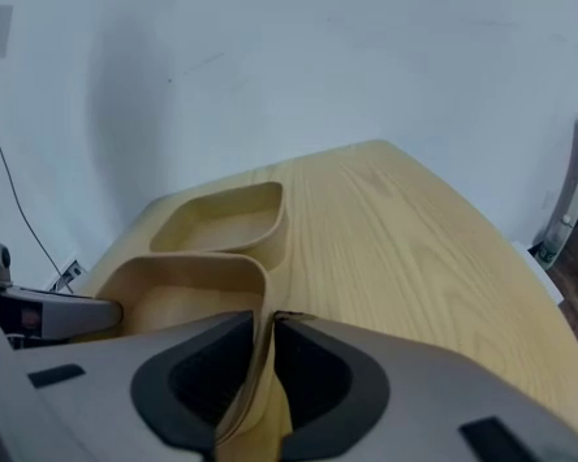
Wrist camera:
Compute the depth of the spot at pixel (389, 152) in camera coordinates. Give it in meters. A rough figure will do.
0.32m

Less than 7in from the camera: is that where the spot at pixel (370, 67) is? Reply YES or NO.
NO

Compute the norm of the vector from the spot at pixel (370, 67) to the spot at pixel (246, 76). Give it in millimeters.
232mm

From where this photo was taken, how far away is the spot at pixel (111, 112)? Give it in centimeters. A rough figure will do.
30cm

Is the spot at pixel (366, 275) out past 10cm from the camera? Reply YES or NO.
YES

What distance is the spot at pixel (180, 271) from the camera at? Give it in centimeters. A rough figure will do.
15cm

